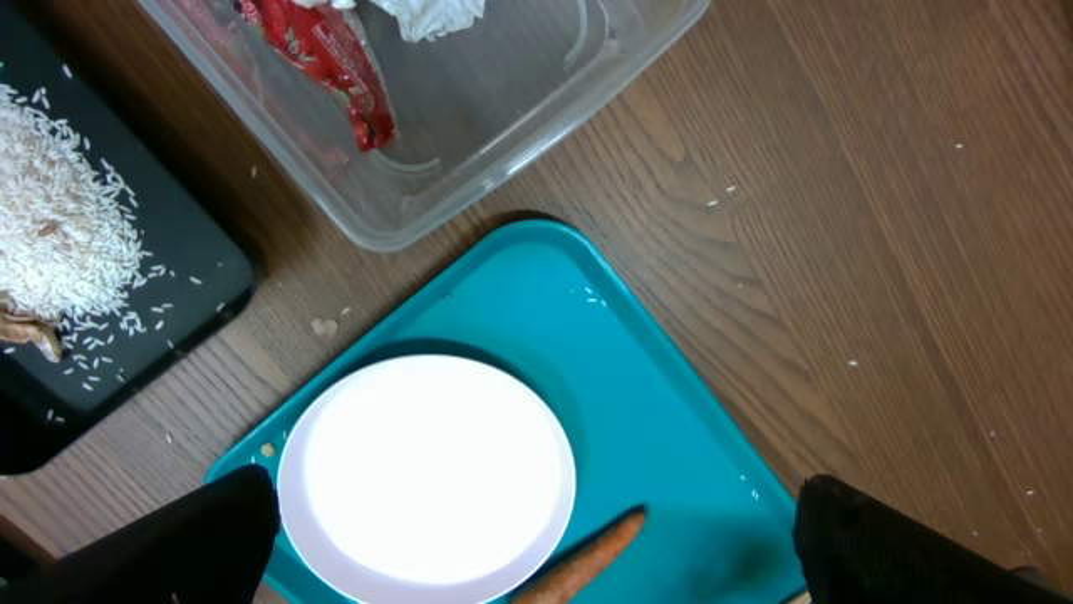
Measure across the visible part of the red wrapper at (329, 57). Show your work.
True size ≈ 3.6 cm
Endpoints: (308, 76), (361, 29)
Size in the image = √((361 - 308)² + (76 - 29)²) = 71 px
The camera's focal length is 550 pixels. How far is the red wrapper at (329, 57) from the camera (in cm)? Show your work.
Distance = focal length · true size / size in the image = 550 · 3.6 / 71 = 27.9 cm
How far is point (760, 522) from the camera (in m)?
0.413
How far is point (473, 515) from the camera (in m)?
0.369
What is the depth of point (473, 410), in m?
0.351
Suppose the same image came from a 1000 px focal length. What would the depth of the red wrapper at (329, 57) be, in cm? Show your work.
Distance = focal length · true size / size in the image = 1000 · 3.6 / 71 = 50.7 cm
